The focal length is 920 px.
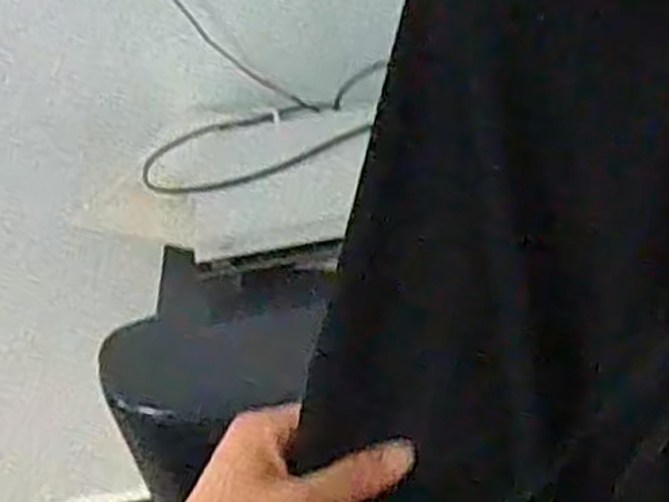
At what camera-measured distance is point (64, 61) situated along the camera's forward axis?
96.4 centimetres

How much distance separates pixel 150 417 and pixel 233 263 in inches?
5.94

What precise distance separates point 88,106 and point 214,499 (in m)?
0.672

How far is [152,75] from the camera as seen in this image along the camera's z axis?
3.414 ft

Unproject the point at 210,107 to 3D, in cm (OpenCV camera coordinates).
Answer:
(-14.7, -17.0, 108.8)

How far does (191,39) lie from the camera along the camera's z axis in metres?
1.046

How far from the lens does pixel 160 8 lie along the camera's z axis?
1.013m

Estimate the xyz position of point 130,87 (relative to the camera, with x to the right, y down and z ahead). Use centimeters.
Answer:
(-22.8, -18.3, 102.8)

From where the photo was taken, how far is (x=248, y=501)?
16.85 inches

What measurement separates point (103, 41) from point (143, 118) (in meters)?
0.101

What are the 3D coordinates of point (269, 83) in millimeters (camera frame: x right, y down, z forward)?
(-76, -196, 1069)

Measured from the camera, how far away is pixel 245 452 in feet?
1.466

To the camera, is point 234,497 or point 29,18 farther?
point 29,18

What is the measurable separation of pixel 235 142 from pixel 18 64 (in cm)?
23.5

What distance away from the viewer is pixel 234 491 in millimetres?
432

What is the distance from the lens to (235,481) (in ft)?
1.431

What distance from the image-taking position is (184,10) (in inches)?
39.73

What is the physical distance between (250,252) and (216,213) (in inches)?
2.38

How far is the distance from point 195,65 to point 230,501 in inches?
28.50
